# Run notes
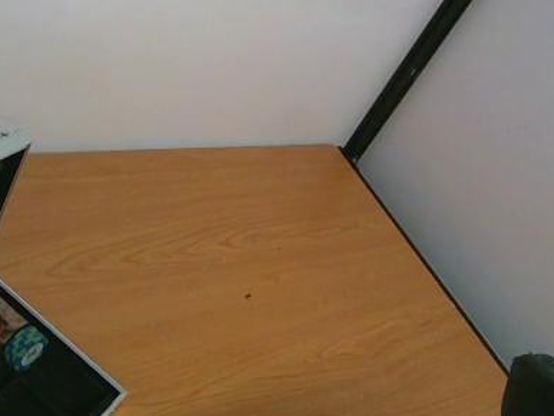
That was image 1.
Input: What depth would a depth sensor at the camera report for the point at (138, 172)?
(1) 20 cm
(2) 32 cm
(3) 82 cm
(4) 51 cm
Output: 3
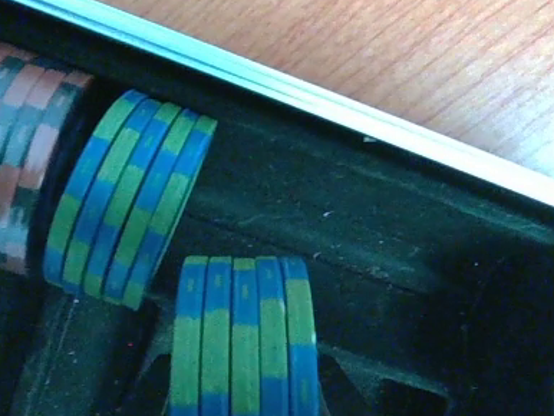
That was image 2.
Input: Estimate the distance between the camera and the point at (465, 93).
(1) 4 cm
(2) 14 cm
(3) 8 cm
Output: 2
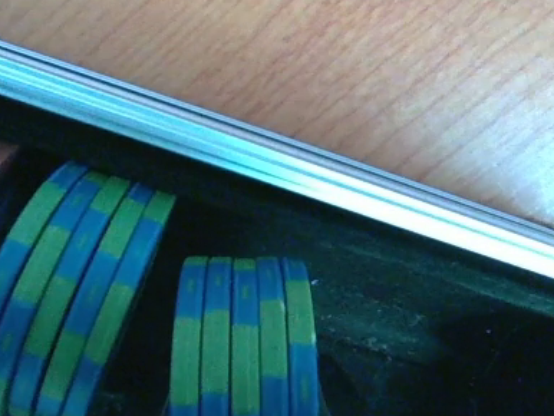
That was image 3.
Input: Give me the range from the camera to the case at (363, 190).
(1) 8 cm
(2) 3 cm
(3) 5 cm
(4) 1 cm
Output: 1
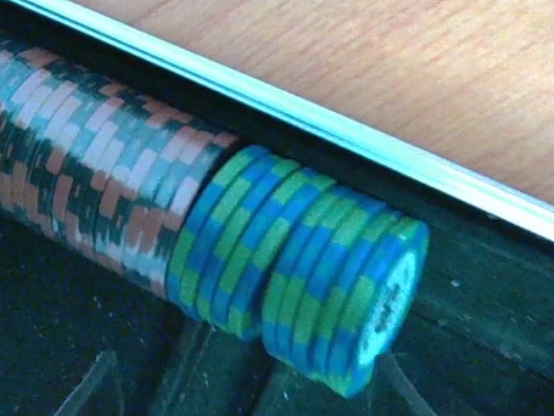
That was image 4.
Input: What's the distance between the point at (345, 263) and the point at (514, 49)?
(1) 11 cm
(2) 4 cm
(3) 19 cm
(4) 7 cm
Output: 4
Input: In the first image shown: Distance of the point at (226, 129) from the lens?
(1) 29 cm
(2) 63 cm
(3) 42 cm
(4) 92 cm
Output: 4
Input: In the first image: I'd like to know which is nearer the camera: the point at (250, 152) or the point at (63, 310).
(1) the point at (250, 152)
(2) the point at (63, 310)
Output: 2
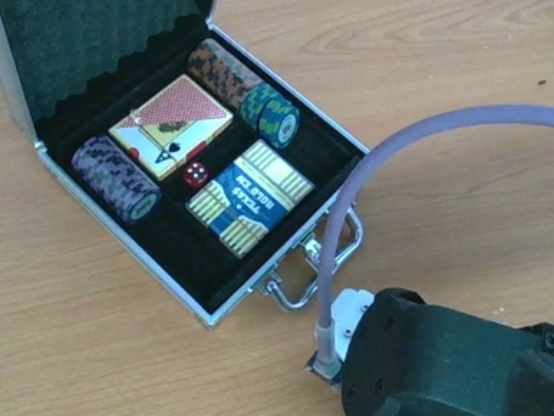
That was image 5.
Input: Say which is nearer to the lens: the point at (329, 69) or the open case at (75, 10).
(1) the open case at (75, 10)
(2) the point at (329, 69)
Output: 1
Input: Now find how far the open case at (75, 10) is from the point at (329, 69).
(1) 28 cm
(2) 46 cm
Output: 1
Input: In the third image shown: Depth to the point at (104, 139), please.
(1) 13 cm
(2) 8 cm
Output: 2
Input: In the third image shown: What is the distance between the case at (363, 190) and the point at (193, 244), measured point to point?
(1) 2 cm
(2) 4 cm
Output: 2
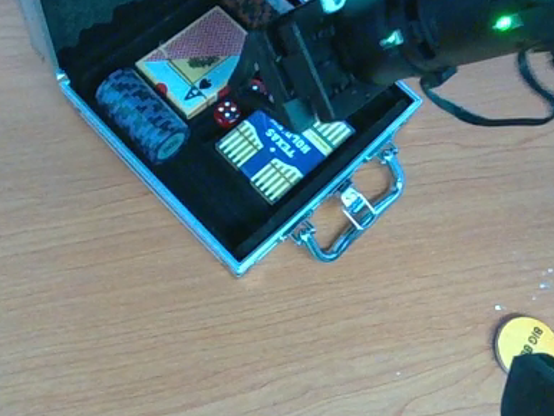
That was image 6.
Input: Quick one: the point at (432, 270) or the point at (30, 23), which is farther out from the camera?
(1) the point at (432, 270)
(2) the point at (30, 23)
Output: 1
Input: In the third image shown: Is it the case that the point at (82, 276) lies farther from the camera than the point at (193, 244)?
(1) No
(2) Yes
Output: 1
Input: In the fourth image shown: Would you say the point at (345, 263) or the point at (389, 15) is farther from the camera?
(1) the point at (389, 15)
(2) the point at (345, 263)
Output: 1
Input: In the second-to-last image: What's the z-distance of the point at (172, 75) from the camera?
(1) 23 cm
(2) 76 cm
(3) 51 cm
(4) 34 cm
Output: 3
